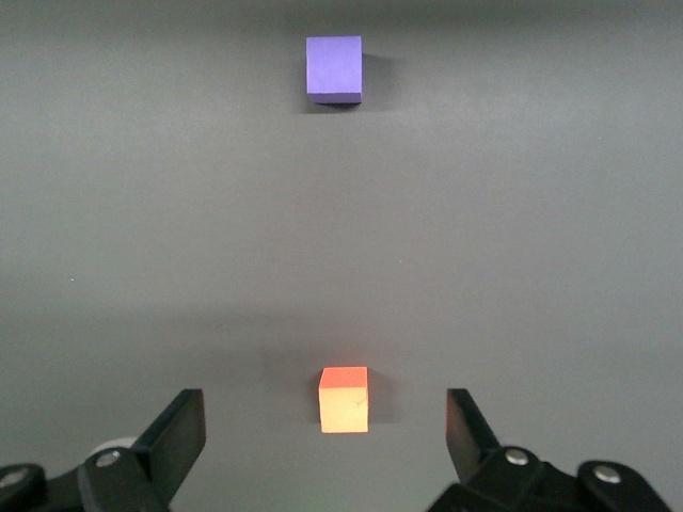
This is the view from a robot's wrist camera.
(1) Say whether pixel (553, 363) is located less than 90cm from the camera that shot this.
Solution: Yes.
(2) Say whether pixel (303, 485) is located less than 100cm from the camera that shot this.
Solution: Yes.
(3) Say whether pixel (271, 389) is located less than 100cm from the camera that shot this.
Solution: Yes.
(4) Say whether pixel (541, 144) is located less than 20cm from the camera that shot this.
Solution: No.
(5) Say whether pixel (502, 160) is located less than 30cm from the camera that shot this.
Solution: No.
